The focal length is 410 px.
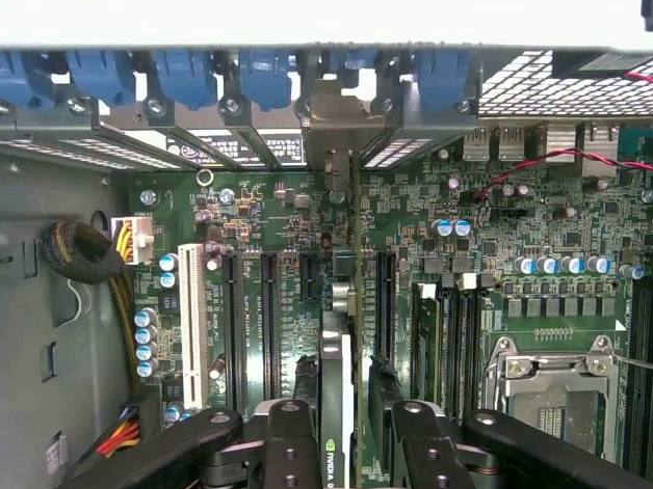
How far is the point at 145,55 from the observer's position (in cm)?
10.1

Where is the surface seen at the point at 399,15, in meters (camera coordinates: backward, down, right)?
(-0.067, -0.038, 0.012)

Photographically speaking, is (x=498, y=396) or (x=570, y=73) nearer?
(x=570, y=73)

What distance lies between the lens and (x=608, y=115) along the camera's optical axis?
0.183 meters

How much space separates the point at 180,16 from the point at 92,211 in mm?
155

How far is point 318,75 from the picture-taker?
4.20 inches

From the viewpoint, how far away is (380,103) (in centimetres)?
10.9

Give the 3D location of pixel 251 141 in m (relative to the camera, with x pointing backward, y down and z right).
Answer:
(-0.135, -0.034, -0.025)

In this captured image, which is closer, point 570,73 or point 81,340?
point 570,73

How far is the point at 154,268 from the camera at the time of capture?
218 millimetres

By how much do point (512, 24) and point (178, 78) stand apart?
7.0 cm

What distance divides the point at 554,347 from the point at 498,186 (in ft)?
0.315

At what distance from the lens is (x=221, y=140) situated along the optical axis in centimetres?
13.9

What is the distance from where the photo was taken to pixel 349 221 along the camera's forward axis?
0.719 ft

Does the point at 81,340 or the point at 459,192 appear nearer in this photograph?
the point at 81,340

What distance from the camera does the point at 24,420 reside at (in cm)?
14.8

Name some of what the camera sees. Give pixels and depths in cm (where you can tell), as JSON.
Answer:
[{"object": "green motherboard", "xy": [491, 234], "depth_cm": 22.2}, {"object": "gpu", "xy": [337, 411]}]
